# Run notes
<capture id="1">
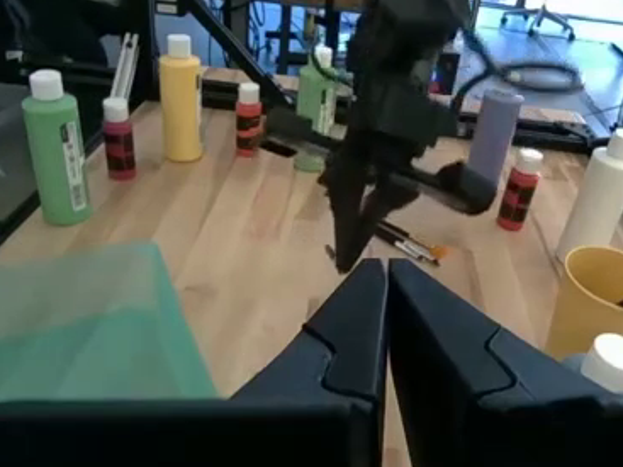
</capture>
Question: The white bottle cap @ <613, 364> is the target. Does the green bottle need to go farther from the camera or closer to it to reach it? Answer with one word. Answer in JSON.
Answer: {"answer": "closer"}

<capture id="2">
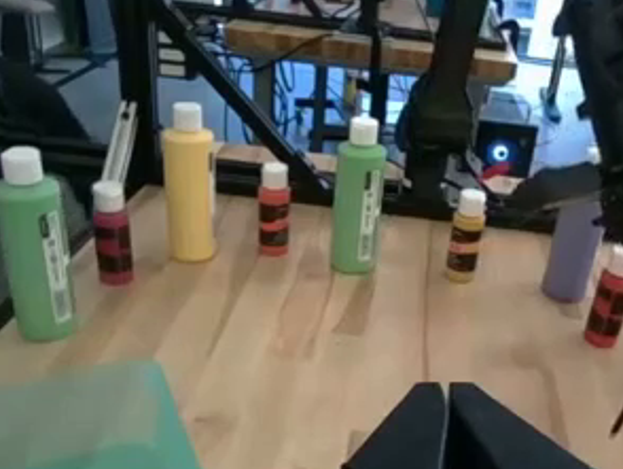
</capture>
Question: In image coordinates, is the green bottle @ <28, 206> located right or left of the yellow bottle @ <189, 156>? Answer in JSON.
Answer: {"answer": "left"}

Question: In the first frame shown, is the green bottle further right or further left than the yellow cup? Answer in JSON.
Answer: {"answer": "left"}

